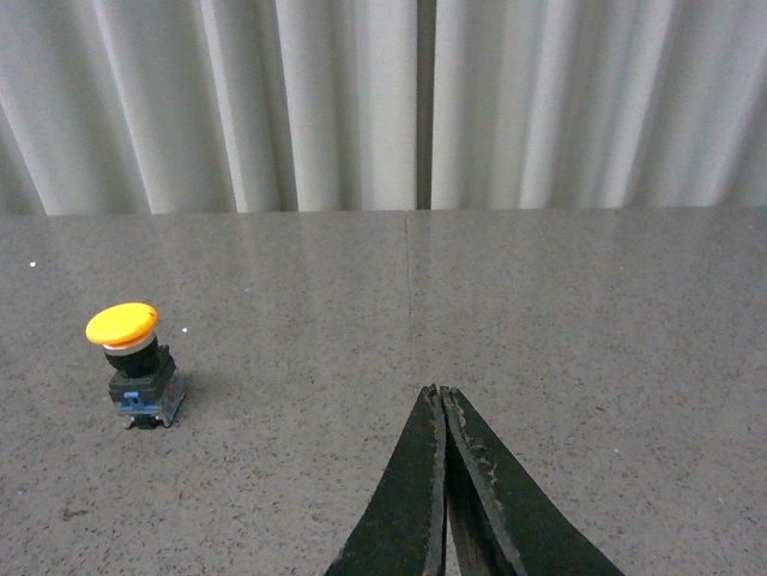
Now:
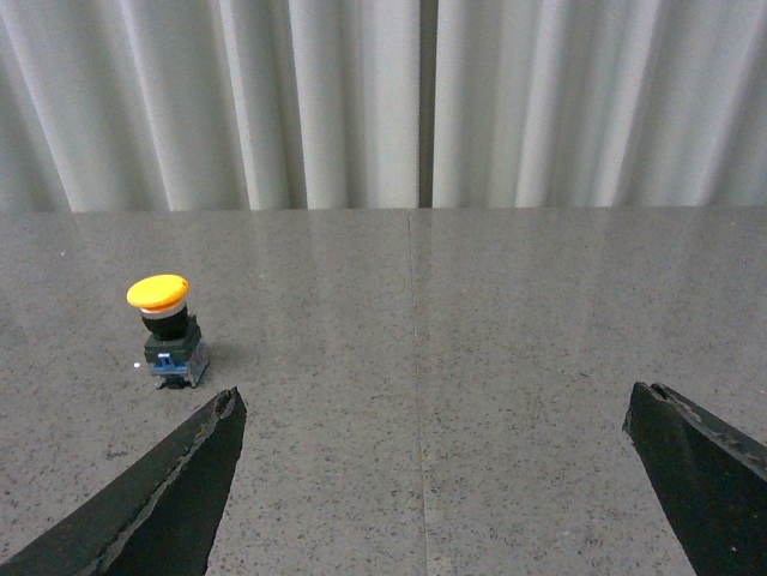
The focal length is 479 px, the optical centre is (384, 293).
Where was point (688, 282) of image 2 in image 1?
[708, 295]
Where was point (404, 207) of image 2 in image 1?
[401, 208]
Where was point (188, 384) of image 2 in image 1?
[161, 423]
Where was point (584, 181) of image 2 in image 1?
[591, 180]
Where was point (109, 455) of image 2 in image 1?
[66, 514]
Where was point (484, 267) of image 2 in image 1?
[488, 278]
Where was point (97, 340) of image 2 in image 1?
[63, 368]
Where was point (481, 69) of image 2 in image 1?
[483, 60]
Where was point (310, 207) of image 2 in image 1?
[301, 208]
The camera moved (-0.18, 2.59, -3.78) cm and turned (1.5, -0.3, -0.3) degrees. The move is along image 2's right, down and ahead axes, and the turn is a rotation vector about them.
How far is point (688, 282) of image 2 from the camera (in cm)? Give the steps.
Same point in image 1: (708, 295)
Lens distortion: small
Corrected for the turn = (708, 295) rotated by (-1.5, 0.3, 0.3) degrees = (712, 309)
Parallax in y = 309 - 282 = 27 px
Pixels from centre = 309 - 293 = 16 px
Depth = (focal length · move down - pixels from centre · move ahead) / parallax = (479 · 2.59 - 16 · (-3.78)) / 27 = (1240.61 - (-60.48)) / 27 = 1301.09 / 27 = 48.2 cm
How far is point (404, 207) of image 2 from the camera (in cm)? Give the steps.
Same point in image 1: (401, 208)
Lens distortion: small
Corrected for the turn = (401, 208) rotated by (-1.5, 0.3, 0.3) degrees = (404, 221)
Parallax in y = 221 - 207 = 14 px
Pixels from centre = 221 - 293 = -72 px
Depth = (focal length · move down - pixels from centre · move ahead) / parallax = (479 · 2.59 - (-72) · (-3.78)) / 14 = (1240.61 - 272.16) / 14 = 968.45 / 14 = 69.2 cm
